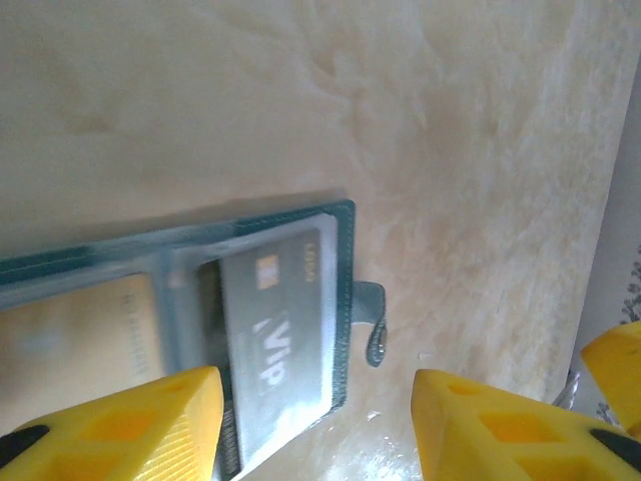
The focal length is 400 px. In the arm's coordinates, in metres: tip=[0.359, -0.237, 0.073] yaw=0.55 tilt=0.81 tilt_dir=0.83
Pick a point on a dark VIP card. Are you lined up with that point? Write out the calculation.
Dark VIP card: pixel (272, 281)
Going straight down, the gripper lands at: (214, 326)
Error right in the picture ≈ 0.023 m
Error up in the picture ≈ 0.009 m
Picture right, in the arm's axes = (cos(yaw), sin(yaw)) = (cos(0.55), sin(0.55)) = (0.853, 0.523)
Picture up, in the arm's axes = (-sin(yaw), cos(yaw)) = (-0.523, 0.853)
Move = error right × picture right + error up × picture up = 0.023 × (0.853, 0.523) + 0.009 × (-0.523, 0.853) = (0.015, 0.020) m
Target = tip + move = (0.359, -0.237) + (0.015, 0.020) = (0.374, -0.217) m
Length of the move = √(0.015² + 0.020²) = 0.025 m
Lined up (within 0.02 m)? 0.025 ≥ 0.02, so no
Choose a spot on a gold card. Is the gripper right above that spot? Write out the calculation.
Gold card: pixel (78, 346)
Going straight down, the gripper lands at: (214, 326)
Error right in the picture ≈ -0.037 m
Error up in the picture ≈ 0.006 m (measured parallel to the ground, though from here the point appears below the landing spot)
Picture right, in the arm's axes = (cos(yaw), sin(yaw)) = (cos(0.55), sin(0.55)) = (0.853, 0.523)
Picture up, in the arm's axes = (-sin(yaw), cos(yaw)) = (-0.523, 0.853)
Move = error right × picture right + error up × picture up = -0.037 × (0.853, 0.523) + 0.006 × (-0.523, 0.853) = (-0.035, -0.014) m
Target = tip + move = (0.359, -0.237) + (-0.035, -0.014) = (0.324, -0.251) m
Length of the move = √((-0.035)² + (-0.014)²) = 0.038 m
Lined up (within 0.02 m)? 0.038 ≥ 0.02, so no
